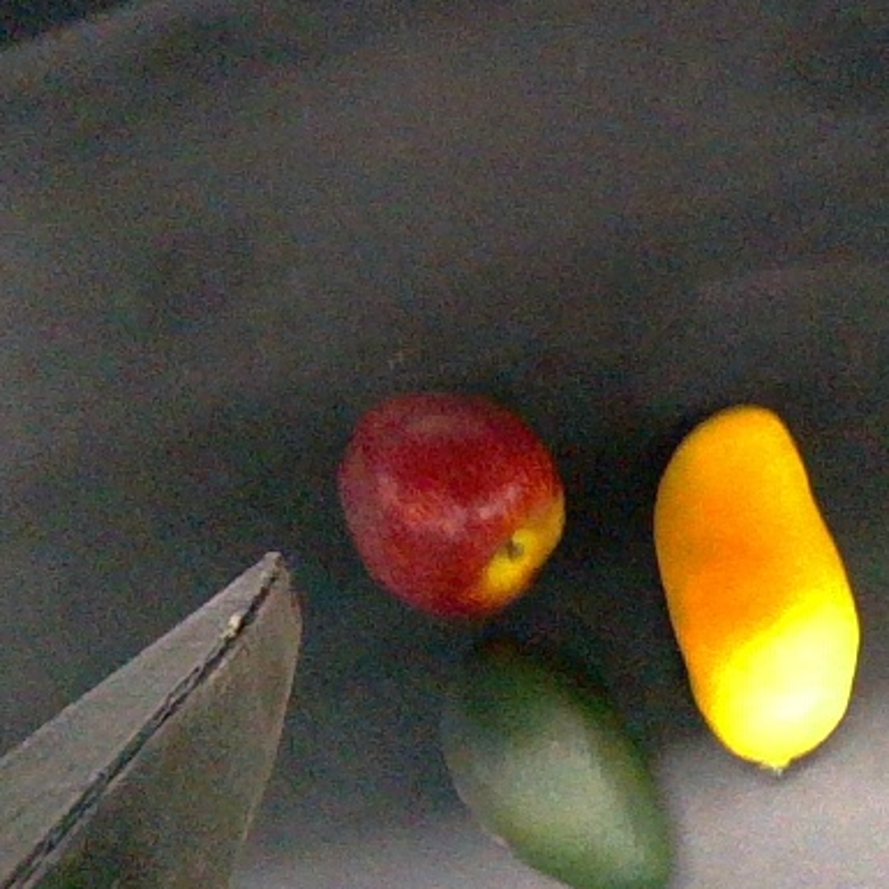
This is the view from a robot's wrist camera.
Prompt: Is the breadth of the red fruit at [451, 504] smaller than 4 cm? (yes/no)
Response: no

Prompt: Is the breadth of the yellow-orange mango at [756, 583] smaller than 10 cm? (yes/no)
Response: yes

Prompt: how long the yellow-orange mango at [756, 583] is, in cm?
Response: approx. 10.4 cm

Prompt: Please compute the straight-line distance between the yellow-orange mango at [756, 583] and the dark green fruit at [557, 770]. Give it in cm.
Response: approx. 7.7 cm

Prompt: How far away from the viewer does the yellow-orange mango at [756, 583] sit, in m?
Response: approx. 0.263 m

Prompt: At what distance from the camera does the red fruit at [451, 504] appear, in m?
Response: approx. 0.277 m

